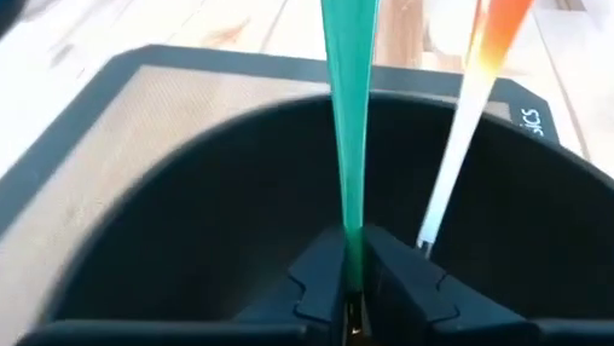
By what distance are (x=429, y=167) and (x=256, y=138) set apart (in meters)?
0.063

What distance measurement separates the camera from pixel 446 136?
135mm

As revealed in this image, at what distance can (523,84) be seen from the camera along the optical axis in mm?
250

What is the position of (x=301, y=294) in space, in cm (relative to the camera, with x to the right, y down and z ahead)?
(-0.1, 2.1, 6.6)

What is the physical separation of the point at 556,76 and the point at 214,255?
246mm

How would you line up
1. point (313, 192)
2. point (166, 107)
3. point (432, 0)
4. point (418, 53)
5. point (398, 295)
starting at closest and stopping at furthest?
point (398, 295) → point (313, 192) → point (166, 107) → point (418, 53) → point (432, 0)

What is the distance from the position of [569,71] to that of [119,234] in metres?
0.285

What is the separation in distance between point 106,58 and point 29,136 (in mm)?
81

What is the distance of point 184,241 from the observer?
0.456ft

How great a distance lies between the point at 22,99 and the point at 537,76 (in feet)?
1.114

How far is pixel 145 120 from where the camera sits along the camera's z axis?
0.793 ft

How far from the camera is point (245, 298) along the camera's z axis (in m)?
0.156

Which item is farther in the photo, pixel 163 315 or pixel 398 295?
pixel 163 315

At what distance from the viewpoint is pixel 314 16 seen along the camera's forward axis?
0.315 m

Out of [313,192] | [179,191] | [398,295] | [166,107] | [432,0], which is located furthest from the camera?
[432,0]

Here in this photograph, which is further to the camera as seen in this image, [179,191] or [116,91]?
[116,91]

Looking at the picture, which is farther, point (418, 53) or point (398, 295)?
point (418, 53)

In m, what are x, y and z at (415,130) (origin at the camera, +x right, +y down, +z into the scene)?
(0.038, -0.015, 0.135)

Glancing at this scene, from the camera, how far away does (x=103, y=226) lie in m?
0.118

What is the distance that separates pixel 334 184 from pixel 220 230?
1.82 inches

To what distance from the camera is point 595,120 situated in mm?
226

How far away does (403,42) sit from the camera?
28.6 cm

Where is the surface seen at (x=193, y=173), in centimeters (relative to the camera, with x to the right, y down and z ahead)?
(-3.8, 0.0, 13.4)
